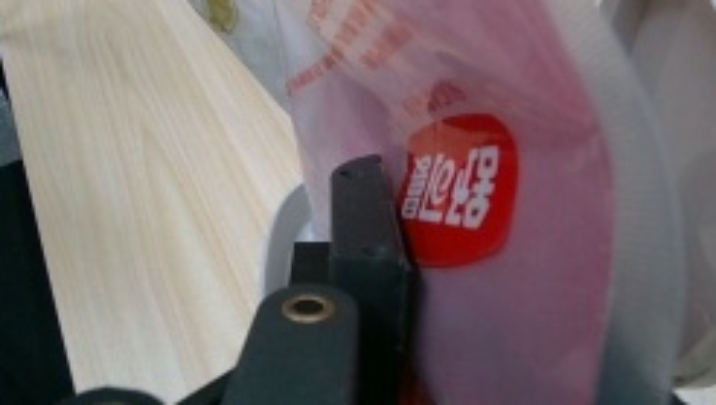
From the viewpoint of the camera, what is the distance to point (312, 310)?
0.254 ft

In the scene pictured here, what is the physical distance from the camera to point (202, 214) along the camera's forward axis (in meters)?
0.31

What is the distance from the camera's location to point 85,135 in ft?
1.15

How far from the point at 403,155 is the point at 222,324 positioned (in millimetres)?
192

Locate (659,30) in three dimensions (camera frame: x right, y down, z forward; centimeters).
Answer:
(6.0, -3.4, 12.5)

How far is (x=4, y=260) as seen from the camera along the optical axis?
402 millimetres

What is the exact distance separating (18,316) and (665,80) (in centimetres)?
38.8

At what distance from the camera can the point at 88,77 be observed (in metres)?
0.38

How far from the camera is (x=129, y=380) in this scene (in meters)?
0.27

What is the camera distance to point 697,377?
0.362 ft

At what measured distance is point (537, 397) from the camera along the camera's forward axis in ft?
0.21

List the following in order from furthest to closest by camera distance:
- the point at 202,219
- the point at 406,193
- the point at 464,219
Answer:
the point at 202,219 → the point at 406,193 → the point at 464,219

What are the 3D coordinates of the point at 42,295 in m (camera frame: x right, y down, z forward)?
(-0.199, 0.058, 0.395)

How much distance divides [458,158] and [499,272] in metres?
0.02

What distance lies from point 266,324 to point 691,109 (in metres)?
0.08

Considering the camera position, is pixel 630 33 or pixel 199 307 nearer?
pixel 630 33

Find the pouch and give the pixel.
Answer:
(452, 83)
